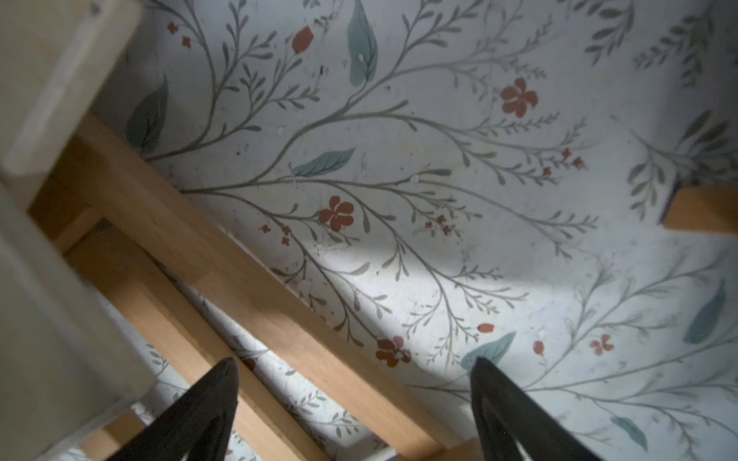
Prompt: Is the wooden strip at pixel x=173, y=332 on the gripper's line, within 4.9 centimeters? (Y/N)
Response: N

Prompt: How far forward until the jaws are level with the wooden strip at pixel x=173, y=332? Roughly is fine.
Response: Approx. 2 centimeters.

